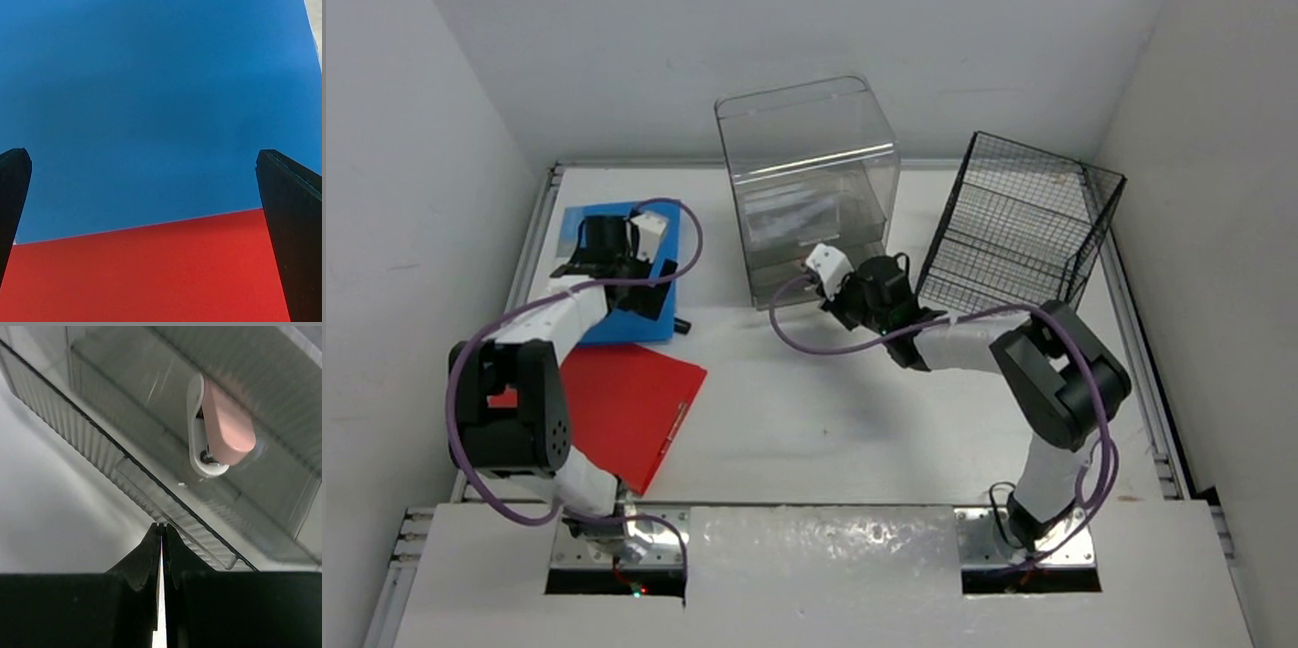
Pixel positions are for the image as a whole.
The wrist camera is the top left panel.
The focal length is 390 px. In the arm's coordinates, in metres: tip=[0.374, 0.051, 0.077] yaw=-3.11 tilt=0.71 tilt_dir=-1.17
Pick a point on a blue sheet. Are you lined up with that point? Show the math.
Blue sheet: at (114, 39)
Where the gripper would land if lowered vertically: (180, 121)
Gap right in the picture: about -0.034 m
Gap up in the picture: about 0.042 m
Picture right, in the arm's axes = (cos(yaw), sin(yaw)) = (cos(-3.11), sin(-3.11)) = (-1.000, -0.032)
Picture up, in the arm's axes = (-sin(yaw), cos(yaw)) = (0.032, -1.000)
Move = gap right * picture right + gap up * picture up = -0.034 * (-1.000, -0.032) + 0.042 * (0.032, -1.000) = (0.035, -0.041) m
Target = tip + move = (0.374, 0.051) + (0.035, -0.041) = (0.409, 0.010) m
Length of the move = sqrt(0.035^2 + (-0.041)^2) = 0.054 m
Lined up (within 0.02 m)? 0.054 >= 0.02, so no
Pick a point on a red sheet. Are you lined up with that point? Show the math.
Red sheet: at (144, 295)
Where the gripper would land if lowered vertically: (180, 121)
Gap right in the picture: about -0.027 m
Gap up in the picture: about -0.122 m
Picture right, in the arm's axes = (cos(yaw), sin(yaw)) = (cos(-3.11), sin(-3.11)) = (-1.000, -0.032)
Picture up, in the arm's axes = (-sin(yaw), cos(yaw)) = (0.032, -1.000)
Move = gap right * picture right + gap up * picture up = -0.027 * (-1.000, -0.032) + (-0.122) * (0.032, -1.000) = (0.023, 0.123) m
Target = tip + move = (0.374, 0.051) + (0.023, 0.123) = (0.397, 0.174) m
Length of the move = sqrt(0.023^2 + 0.123^2) = 0.125 m
Lined up (within 0.02 m)? 0.125 >= 0.02, so no
